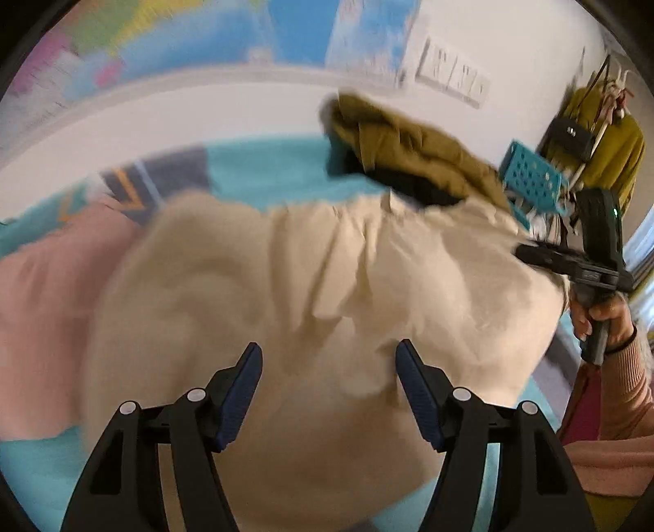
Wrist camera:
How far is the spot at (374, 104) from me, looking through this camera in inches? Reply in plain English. It's roughly 11.3 inches from the lens.
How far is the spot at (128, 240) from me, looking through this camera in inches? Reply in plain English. It's roughly 6.6 inches from the lens.
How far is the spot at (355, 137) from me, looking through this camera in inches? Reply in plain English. It's roughly 13.1 inches from the lens.
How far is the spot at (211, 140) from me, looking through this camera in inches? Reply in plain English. It's roughly 10.8 inches from the lens.
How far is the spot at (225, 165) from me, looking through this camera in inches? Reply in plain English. It's roughly 11.7 inches from the lens.
